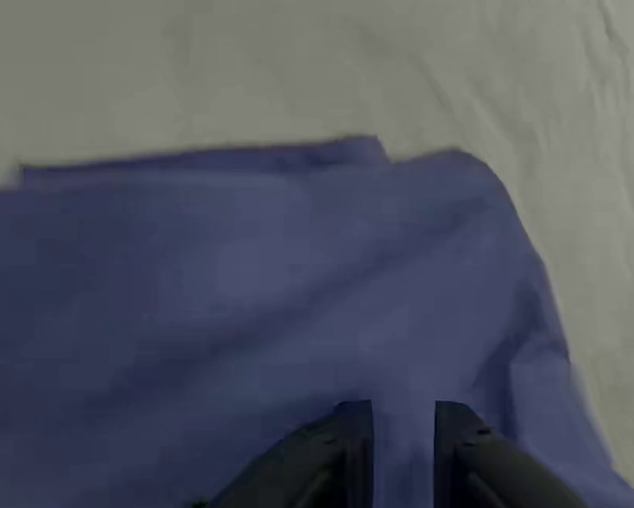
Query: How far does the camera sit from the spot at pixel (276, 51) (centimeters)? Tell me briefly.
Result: Roughly 18.1 cm.
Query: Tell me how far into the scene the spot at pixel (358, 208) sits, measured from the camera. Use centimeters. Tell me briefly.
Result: 17.0 cm from the camera.
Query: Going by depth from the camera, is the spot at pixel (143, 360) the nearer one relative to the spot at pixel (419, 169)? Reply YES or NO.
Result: YES
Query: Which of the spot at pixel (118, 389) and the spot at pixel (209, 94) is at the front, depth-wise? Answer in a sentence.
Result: The spot at pixel (118, 389) is closer to the camera.
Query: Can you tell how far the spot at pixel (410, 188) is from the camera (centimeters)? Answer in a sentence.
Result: It's about 18.0 cm away.
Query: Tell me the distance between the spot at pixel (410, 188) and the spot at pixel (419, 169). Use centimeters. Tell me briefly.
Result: Straight line: 1.3 cm.
